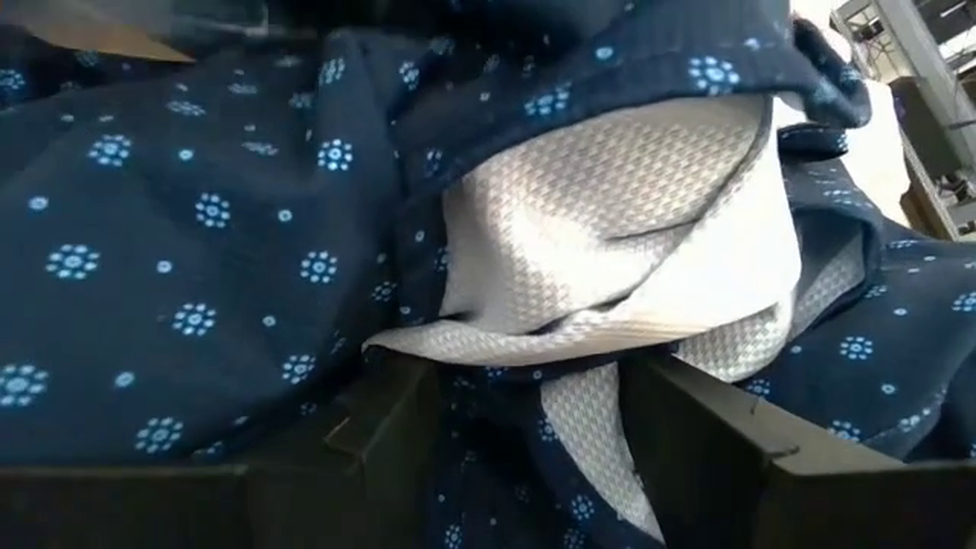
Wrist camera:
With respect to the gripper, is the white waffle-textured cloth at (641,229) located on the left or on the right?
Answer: Right.
